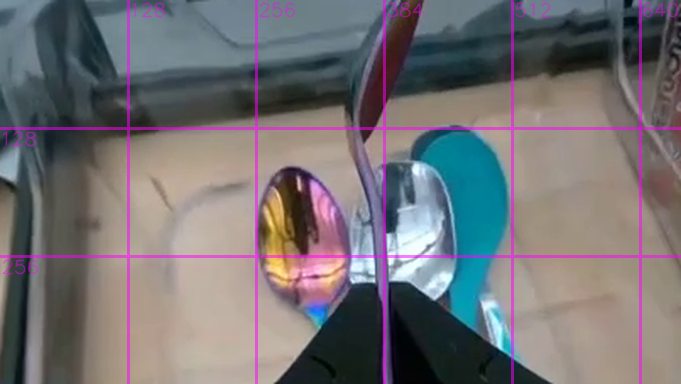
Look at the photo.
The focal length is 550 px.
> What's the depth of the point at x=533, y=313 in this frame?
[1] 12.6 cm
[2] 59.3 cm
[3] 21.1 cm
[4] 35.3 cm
[3]
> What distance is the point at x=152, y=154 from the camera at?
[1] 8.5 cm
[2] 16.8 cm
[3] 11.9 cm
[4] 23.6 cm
[4]
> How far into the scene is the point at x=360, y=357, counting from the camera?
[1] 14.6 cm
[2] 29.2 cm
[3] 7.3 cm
[3]
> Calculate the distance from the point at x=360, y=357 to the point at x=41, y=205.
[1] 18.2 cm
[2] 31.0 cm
[1]
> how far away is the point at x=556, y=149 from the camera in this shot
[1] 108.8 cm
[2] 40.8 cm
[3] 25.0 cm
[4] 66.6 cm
[3]
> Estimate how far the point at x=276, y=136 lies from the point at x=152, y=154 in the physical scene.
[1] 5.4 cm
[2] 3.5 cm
[1]
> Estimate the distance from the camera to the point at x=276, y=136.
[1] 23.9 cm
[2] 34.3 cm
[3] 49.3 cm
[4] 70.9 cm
[1]
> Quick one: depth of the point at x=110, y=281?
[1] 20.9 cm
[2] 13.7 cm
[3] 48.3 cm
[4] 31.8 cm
[1]
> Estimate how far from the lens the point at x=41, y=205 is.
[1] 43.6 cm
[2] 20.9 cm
[2]
